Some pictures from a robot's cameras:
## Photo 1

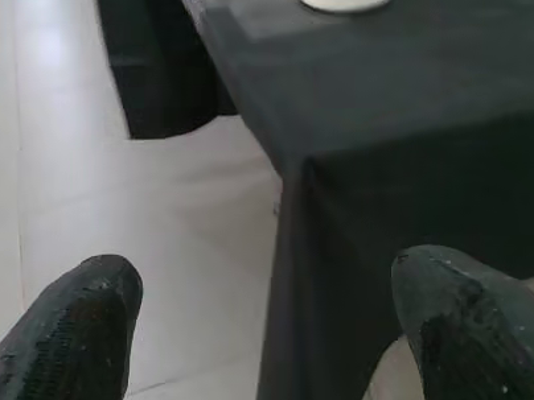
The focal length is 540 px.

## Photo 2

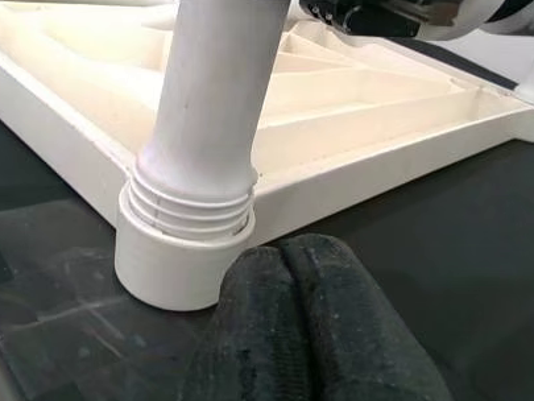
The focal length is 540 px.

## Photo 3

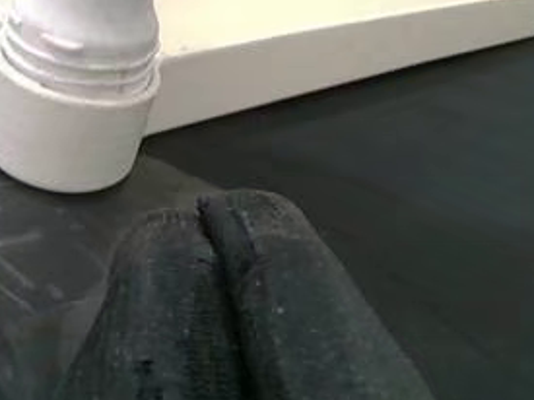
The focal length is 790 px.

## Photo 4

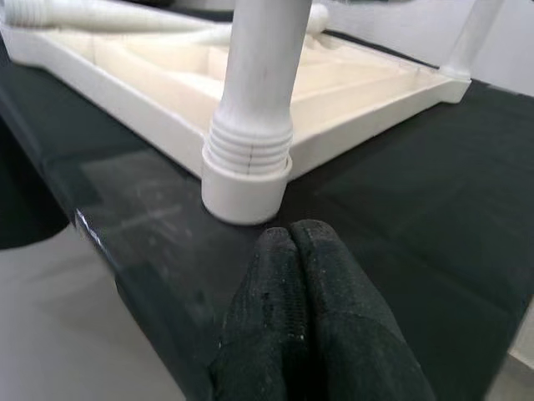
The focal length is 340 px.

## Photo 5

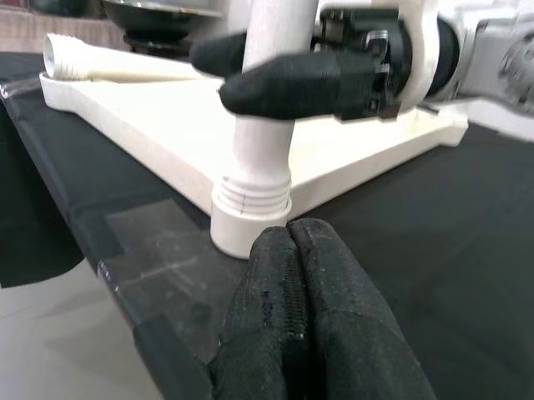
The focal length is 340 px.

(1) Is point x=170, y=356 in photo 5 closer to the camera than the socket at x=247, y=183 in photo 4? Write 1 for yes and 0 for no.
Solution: 1
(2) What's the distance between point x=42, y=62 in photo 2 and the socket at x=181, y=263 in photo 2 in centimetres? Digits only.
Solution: 18.3
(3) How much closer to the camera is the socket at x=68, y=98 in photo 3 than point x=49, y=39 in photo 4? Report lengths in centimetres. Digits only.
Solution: 11.6
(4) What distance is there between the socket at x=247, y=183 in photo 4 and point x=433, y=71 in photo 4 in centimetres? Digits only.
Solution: 47.0
